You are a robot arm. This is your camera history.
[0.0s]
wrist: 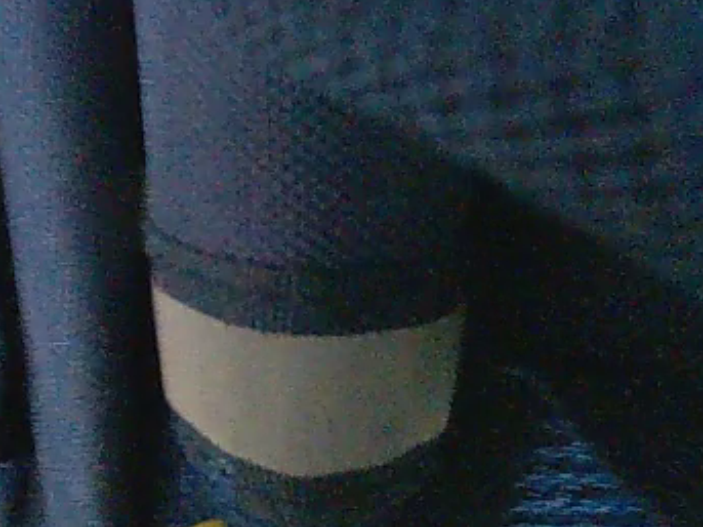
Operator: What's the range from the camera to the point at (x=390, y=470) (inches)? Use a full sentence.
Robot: The point at (x=390, y=470) lies at roughly 2.5 in from the camera.
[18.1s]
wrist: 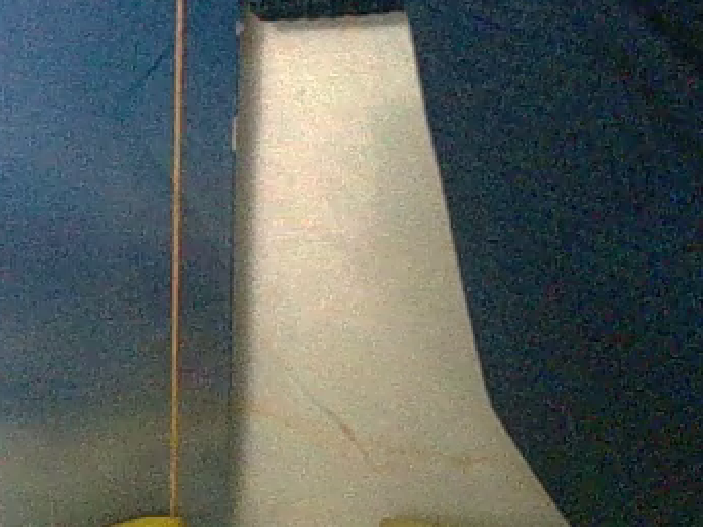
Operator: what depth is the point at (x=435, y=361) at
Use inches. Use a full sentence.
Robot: The point at (x=435, y=361) lies at roughly 3.5 in from the camera.
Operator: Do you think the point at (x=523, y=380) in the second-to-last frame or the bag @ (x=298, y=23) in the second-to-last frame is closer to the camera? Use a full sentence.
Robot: Looking at the point at (x=523, y=380) in the second-to-last frame and the bag @ (x=298, y=23) in the second-to-last frame, the camera sits closer to the bag @ (x=298, y=23) in the second-to-last frame.
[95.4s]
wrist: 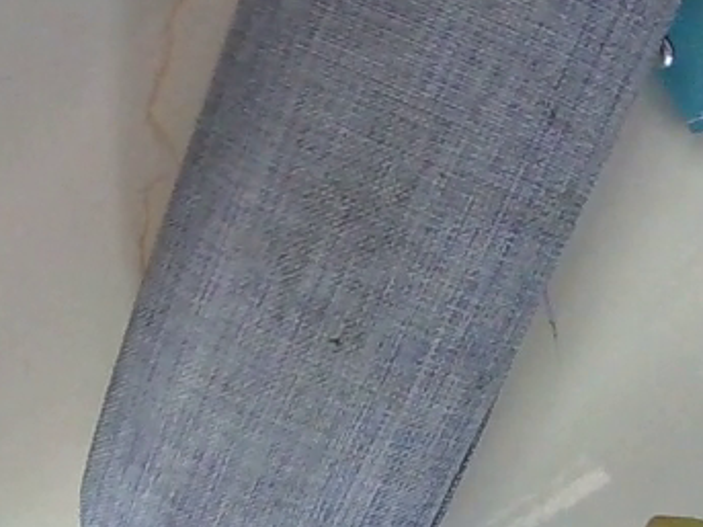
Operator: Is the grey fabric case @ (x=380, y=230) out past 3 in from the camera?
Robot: Yes
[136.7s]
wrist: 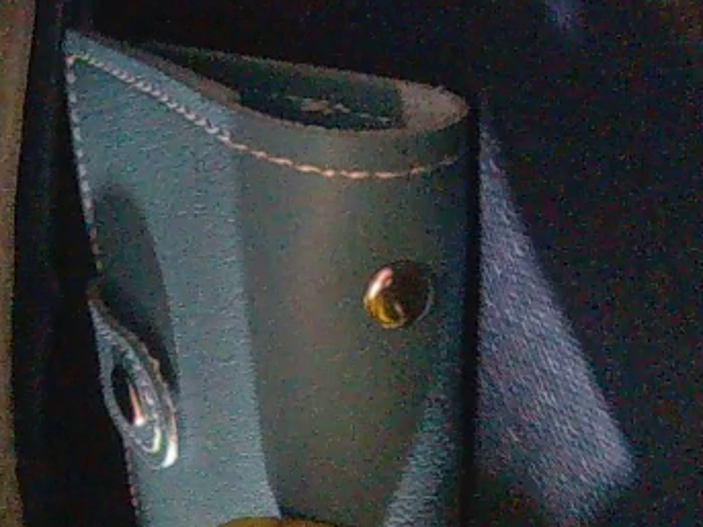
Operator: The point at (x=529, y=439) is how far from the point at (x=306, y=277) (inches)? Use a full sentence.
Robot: The 3D distance between the point at (x=306, y=277) and the point at (x=529, y=439) comes to 1.4 in.
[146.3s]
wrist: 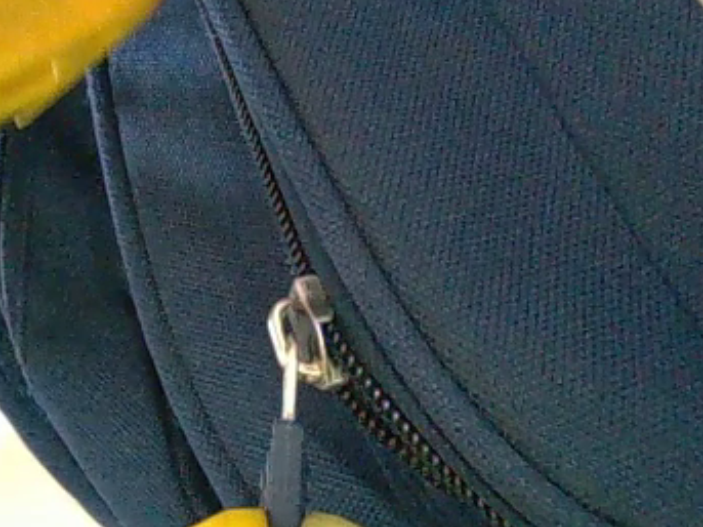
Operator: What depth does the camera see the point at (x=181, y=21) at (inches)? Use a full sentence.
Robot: The point at (x=181, y=21) lies at roughly 5.6 in from the camera.
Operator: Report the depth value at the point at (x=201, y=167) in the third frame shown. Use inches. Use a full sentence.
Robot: The estimated depth of the point at (x=201, y=167) in the third frame shown from the camera is 5.1 in.
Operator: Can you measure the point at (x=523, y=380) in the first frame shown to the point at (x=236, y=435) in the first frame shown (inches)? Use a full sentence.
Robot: A string stretched from the point at (x=523, y=380) in the first frame shown to the point at (x=236, y=435) in the first frame shown would measure 1.3 in.
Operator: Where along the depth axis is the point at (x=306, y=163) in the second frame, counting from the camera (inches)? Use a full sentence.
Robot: The point at (x=306, y=163) in the second frame has a depth from the camera of 3.5 in.
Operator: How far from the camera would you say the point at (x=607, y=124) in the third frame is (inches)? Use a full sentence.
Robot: The distance from the camera to the point at (x=607, y=124) in the third frame comes out to 4.9 in.
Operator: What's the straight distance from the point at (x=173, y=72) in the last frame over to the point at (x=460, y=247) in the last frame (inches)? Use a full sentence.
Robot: The real-world distance between the point at (x=173, y=72) in the last frame and the point at (x=460, y=247) in the last frame is approximately 2.7 in.
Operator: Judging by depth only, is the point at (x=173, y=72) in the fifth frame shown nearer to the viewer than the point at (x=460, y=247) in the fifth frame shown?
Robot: No
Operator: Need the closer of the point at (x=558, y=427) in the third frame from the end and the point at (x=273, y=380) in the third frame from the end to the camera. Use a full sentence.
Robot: Between the point at (x=558, y=427) in the third frame from the end and the point at (x=273, y=380) in the third frame from the end, the one that comes first in depth is the point at (x=273, y=380) in the third frame from the end.
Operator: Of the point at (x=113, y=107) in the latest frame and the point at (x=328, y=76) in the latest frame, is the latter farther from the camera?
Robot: No
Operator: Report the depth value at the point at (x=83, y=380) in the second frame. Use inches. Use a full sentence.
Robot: The depth of the point at (x=83, y=380) in the second frame is 3.6 in.
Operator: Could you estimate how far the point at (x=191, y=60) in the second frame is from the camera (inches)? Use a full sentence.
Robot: From the lens, the point at (x=191, y=60) in the second frame is about 3.5 in away.
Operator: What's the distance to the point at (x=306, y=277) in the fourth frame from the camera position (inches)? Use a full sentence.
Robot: Along the camera's viewing axis, the point at (x=306, y=277) in the fourth frame is 3.4 in out.
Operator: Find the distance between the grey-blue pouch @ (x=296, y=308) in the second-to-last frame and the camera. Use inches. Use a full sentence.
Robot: The distance from the camera to the grey-blue pouch @ (x=296, y=308) in the second-to-last frame is 3.5 in.
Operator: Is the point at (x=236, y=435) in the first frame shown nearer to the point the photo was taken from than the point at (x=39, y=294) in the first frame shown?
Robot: Yes
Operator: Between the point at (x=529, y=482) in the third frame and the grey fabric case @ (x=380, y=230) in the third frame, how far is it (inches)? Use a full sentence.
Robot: In the real scene, the grey fabric case @ (x=380, y=230) in the third frame and the point at (x=529, y=482) in the third frame are separated by 2.8 in, point to point.
